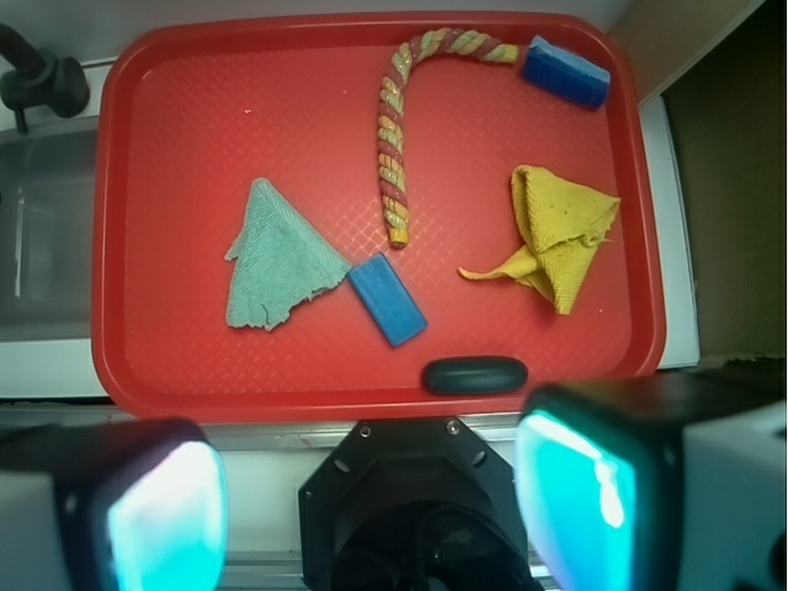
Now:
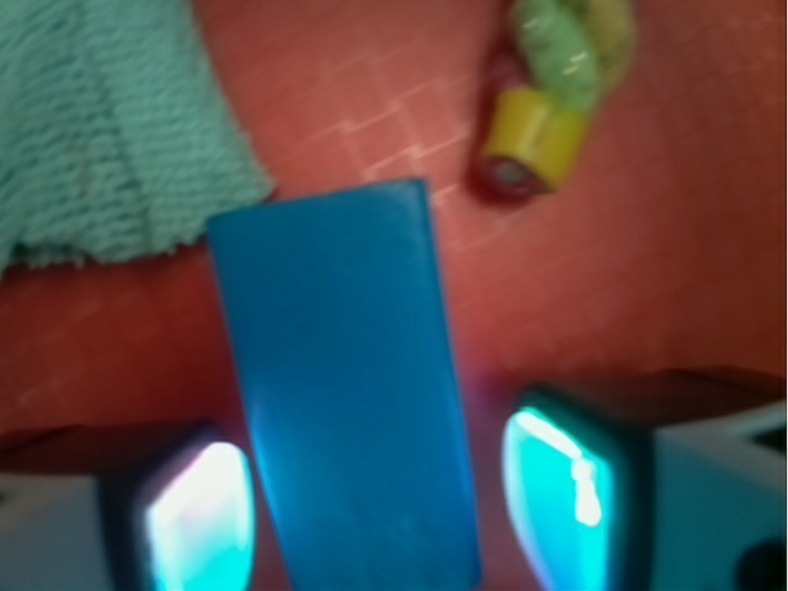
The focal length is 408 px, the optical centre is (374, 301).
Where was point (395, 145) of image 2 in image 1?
[371, 246]
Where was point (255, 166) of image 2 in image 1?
[345, 262]
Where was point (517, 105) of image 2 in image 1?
[392, 230]
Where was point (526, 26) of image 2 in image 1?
[387, 216]
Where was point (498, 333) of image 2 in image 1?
[410, 277]
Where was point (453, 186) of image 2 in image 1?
[387, 249]
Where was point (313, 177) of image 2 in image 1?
[356, 259]
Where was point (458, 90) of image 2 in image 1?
[380, 229]
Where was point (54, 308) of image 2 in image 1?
[309, 310]
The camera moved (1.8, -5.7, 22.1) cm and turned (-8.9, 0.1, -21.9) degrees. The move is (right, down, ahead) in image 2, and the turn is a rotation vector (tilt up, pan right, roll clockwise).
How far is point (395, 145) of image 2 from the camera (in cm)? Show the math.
In image 1: (371, 246)
Lens distortion: small
Without the rotation = (371, 246) rotated by (8.9, -0.1, 21.9) degrees = (404, 184)
Shift in y = 184 − 145 = 39 px
Pixels from centre = 184 − 301 = -117 px
Depth = (focal length × move down − pixels from centre × move ahead) ÷ shift = (408 × (-5.7) − (-117) × 22.1) ÷ 39 = (-2325.6 − (-2585.7)) ÷ 39 = 260.1 ÷ 39 = 6.7 cm
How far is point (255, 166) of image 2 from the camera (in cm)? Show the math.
In image 1: (345, 262)
Lens distortion: small
Without the rotation = (345, 262) rotated by (8.9, -0.1, 21.9) degrees = (373, 190)
Shift in x = 373 − 255 = 118 px
Pixels from centre = 373 − 374 = -1 px
Depth = (focal length × move right − pixels from centre × move ahead) ÷ shift = (408 × 1.8 − (-1) × 22.1) ÷ 118 = (734.4 − (-22.1)) ÷ 118 = 756.5 ÷ 118 = 6.4 cm
